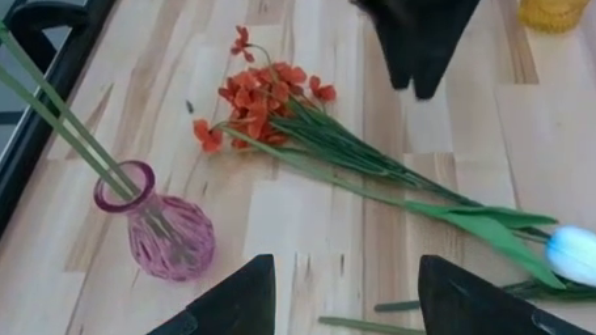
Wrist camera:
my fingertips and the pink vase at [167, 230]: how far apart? ~8.1 inches
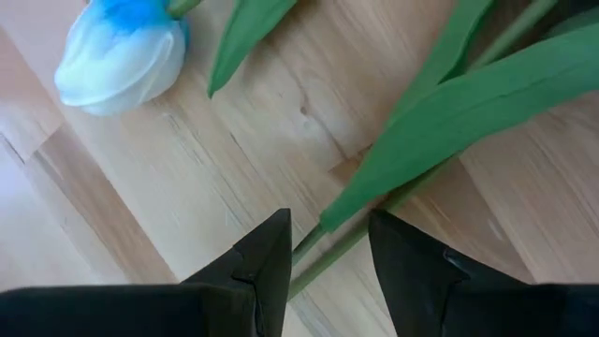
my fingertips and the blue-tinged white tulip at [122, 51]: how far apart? ~3.6 inches
